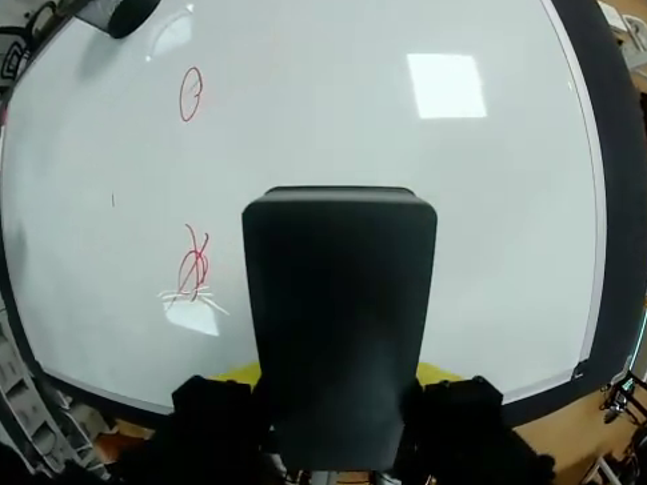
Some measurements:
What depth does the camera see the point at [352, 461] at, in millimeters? The depth is 90 millimeters.
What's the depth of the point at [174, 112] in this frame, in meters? About 0.192 meters from the camera.
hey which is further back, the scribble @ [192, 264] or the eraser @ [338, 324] I'd go with the scribble.
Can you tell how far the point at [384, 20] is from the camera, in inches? That's 6.4 inches.
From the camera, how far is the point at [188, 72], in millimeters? About 185 millimeters.
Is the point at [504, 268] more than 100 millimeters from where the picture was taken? Yes
